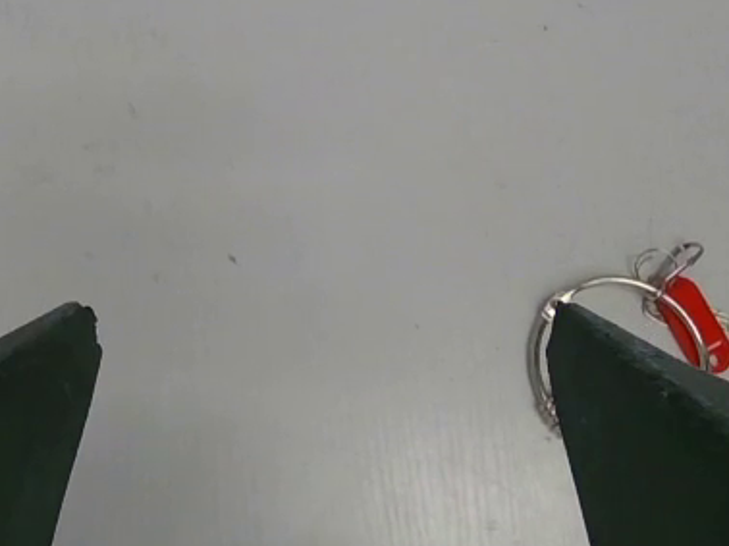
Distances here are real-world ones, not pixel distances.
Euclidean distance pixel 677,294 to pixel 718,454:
30.2 cm.
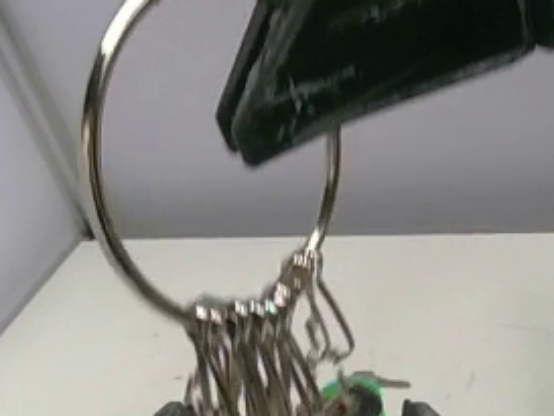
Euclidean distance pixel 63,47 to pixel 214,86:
18.7 cm.
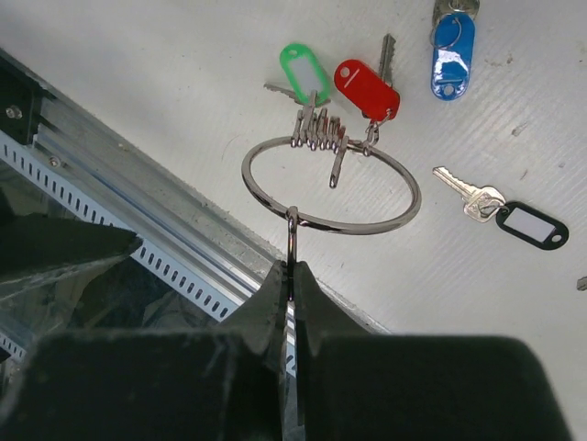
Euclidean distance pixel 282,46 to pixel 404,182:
13.0 cm.
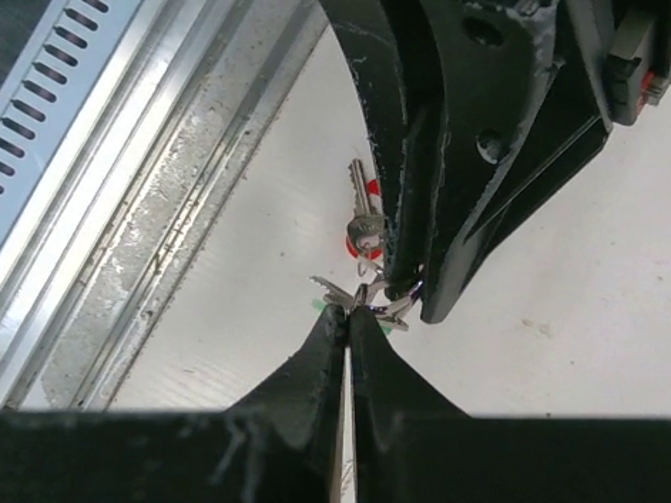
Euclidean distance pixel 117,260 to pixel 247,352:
8.7 cm.
